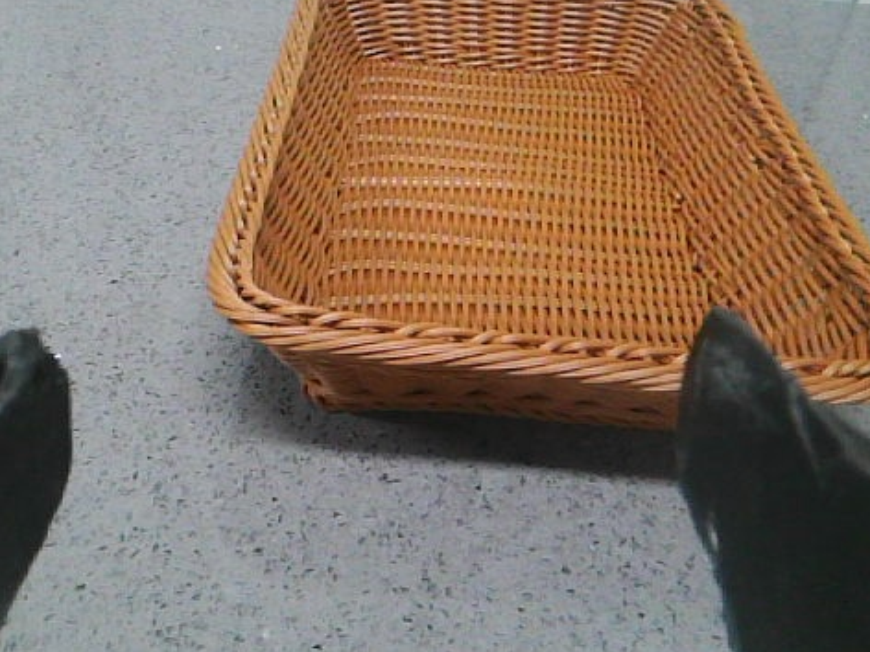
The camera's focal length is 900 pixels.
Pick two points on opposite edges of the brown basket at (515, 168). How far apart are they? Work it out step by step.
True size ≈ 24.1 cm
Edges: (238, 175), (845, 208)
Size in the image = √((845 - 238)² + (208 - 175)²) = 608 px
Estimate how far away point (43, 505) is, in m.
0.095
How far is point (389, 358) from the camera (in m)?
0.278
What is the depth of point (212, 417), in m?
0.335
